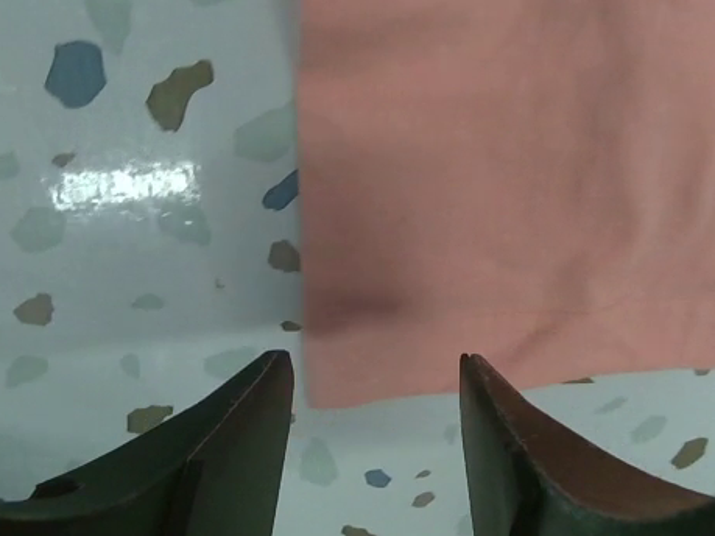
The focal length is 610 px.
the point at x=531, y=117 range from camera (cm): 15
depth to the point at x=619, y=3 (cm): 14
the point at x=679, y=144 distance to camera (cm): 16
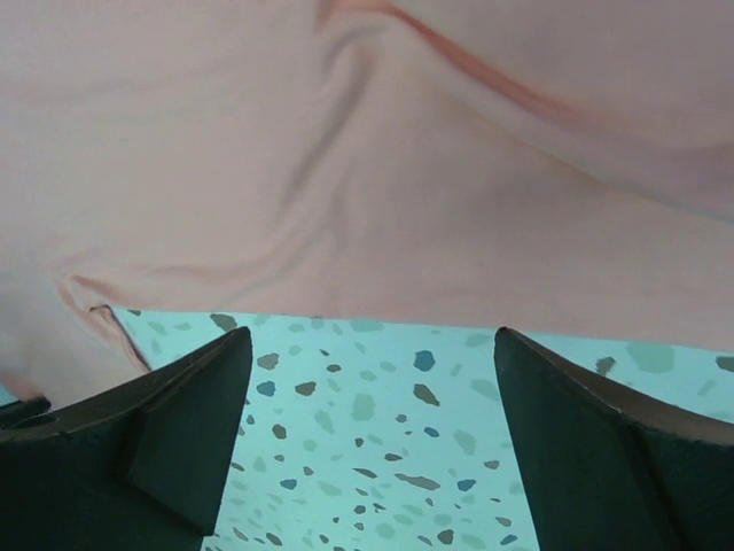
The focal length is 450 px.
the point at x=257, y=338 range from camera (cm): 29
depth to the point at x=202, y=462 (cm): 11
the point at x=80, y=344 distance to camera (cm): 36
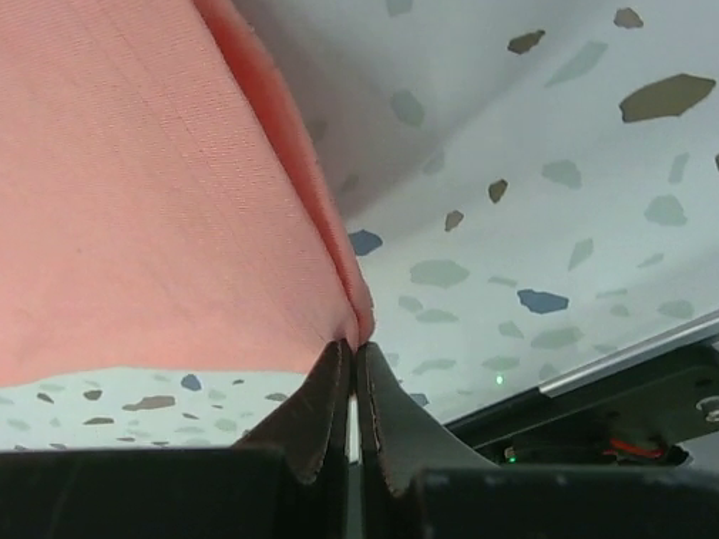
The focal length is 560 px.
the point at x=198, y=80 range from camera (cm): 13
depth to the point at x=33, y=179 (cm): 16
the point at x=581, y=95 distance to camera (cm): 14
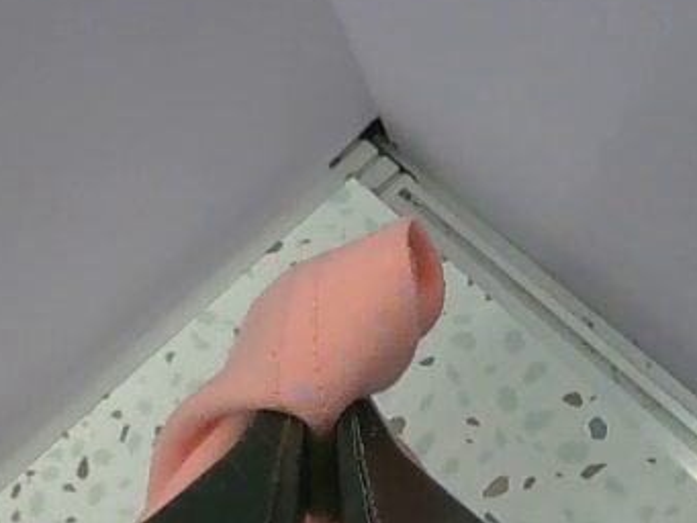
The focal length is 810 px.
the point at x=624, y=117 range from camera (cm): 41
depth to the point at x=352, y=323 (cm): 12
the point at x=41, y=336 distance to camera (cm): 66
